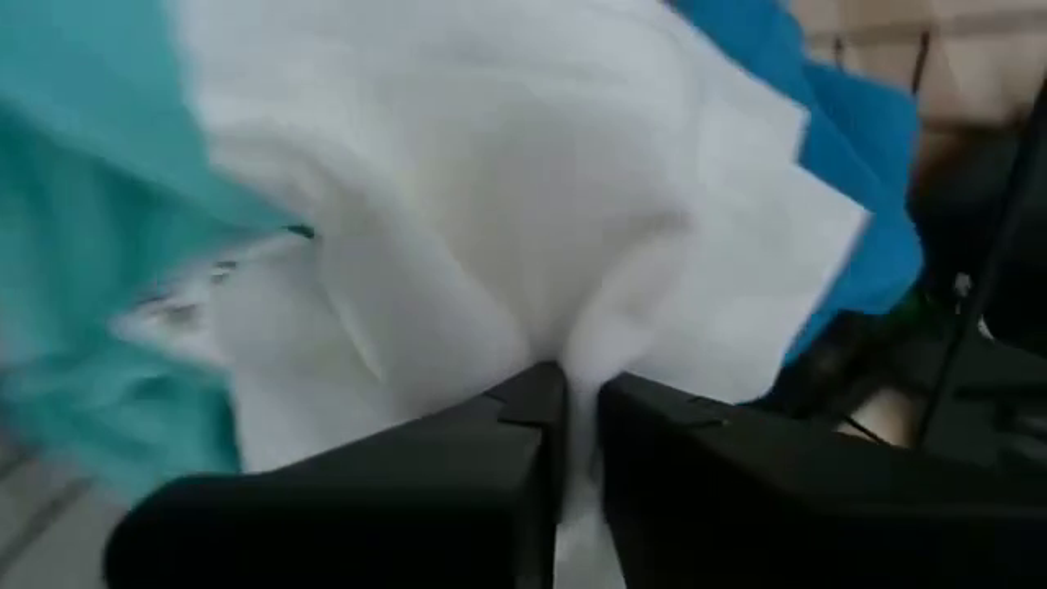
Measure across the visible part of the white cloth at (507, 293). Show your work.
Physical size ≈ 13.3 cm
Opposite edges: (216, 293), (820, 293)
Apparent size = 820 - 216 = 604 px
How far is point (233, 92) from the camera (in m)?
0.105
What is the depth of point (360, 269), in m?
0.108
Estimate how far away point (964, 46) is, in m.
0.257
